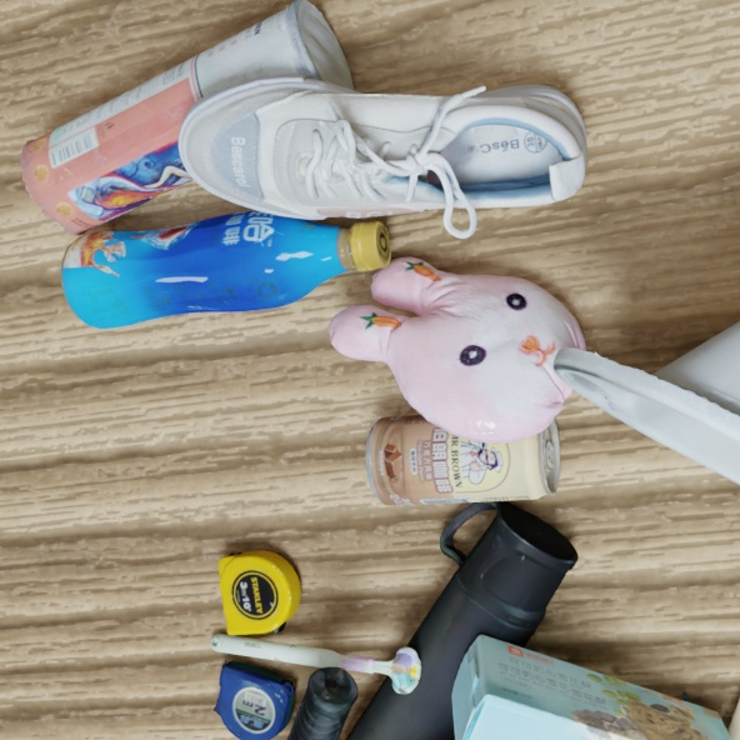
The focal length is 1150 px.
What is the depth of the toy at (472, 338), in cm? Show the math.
Edge pixels: (375, 272), (560, 413)
Physical span ≈ 14.3 cm
Span in the image = √((560 − 375)² + (413 − 272)²) = 233 px
Depth = focal length × physical span ÷ span in the image = 1150 × 14.3 ÷ 233 = 70.6 cm
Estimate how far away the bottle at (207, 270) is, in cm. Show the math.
Edge pixels: (61, 284), (389, 245)
Physical span ≈ 21.7 cm
Span in the image = √((389 − 61)² + (284 − 245)²) = 330 px
Depth = focal length × physical span ÷ span in the image = 1150 × 21.7 ÷ 330 = 75.6 cm
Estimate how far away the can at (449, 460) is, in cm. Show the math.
Edge pixels: (365, 460), (559, 460)
Physical span ≈ 12.4 cm
Span in the image = 559 − 365 = 194 px
Depth = focal length × physical span ÷ span in the image = 1150 × 12.4 ÷ 194 = 73.5 cm
